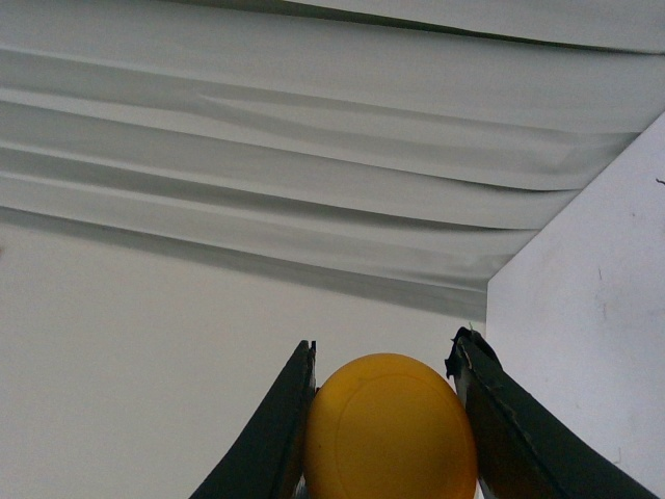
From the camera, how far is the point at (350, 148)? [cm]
53.2
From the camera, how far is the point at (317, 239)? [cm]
78.6
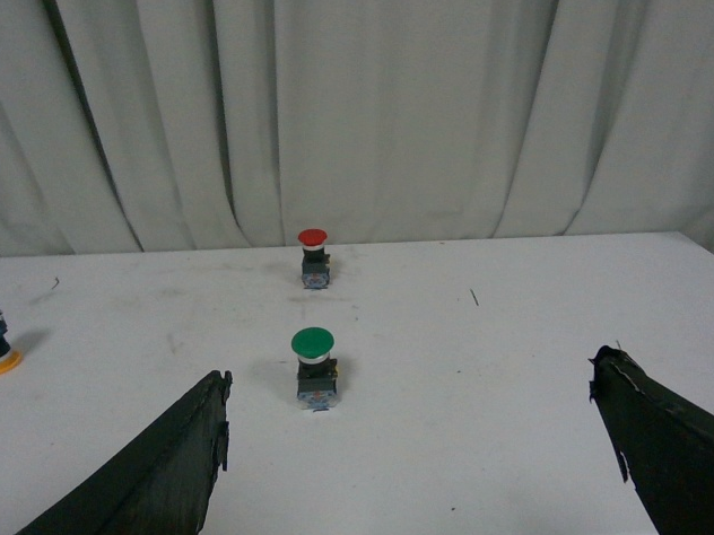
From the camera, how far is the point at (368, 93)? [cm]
57.4
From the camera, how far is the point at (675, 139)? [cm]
63.0
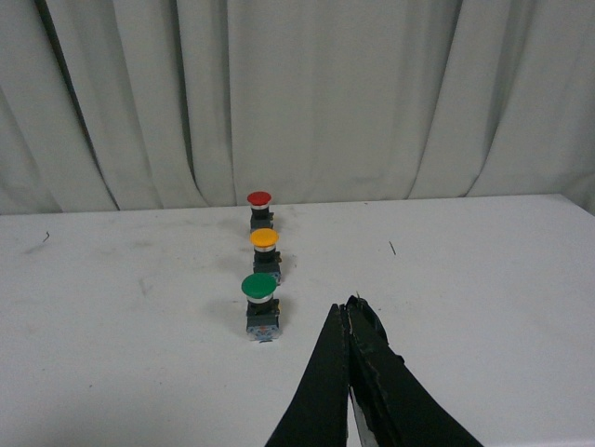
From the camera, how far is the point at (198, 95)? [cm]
57.1
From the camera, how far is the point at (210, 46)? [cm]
53.5
